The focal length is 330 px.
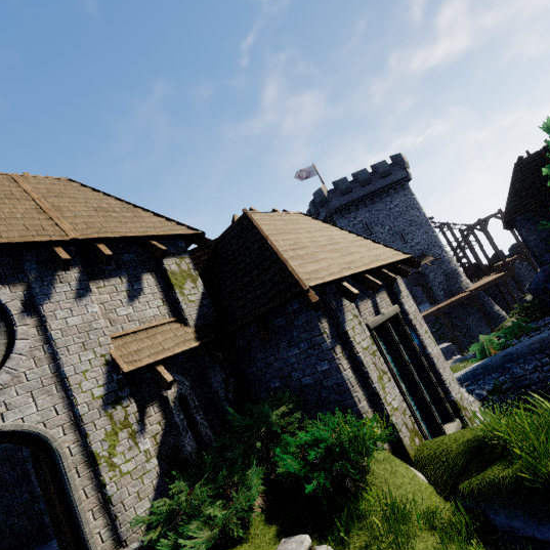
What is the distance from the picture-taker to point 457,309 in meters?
35.3

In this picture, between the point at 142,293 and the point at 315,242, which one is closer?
the point at 142,293

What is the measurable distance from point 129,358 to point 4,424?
2.16m

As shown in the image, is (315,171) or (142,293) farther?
(315,171)

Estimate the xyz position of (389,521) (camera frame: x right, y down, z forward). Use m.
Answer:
(1.67, 3.60, 4.63)

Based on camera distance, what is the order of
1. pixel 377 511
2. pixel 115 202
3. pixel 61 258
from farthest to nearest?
pixel 115 202 > pixel 61 258 > pixel 377 511

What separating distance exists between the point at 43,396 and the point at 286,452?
4394 mm

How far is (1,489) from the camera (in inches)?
335

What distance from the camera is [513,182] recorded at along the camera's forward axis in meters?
22.3

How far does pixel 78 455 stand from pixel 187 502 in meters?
2.16

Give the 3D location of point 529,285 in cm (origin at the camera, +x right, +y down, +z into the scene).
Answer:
(2075, 89, 2715)

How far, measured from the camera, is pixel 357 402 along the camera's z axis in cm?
688

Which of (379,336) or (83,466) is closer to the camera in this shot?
(83,466)

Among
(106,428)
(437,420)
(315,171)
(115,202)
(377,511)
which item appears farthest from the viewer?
(315,171)

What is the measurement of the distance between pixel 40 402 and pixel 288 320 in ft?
16.5

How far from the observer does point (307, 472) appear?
5.13m

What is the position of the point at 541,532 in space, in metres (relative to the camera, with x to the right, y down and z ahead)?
(3.46, 3.34, 4.15)

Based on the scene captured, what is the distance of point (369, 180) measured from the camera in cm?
3770

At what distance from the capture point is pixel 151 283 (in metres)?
8.27

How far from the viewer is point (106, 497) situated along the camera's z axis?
5473 millimetres

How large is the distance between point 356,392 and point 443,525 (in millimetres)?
2585

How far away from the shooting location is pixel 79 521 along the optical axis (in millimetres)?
5082

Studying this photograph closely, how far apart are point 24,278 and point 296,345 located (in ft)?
18.9
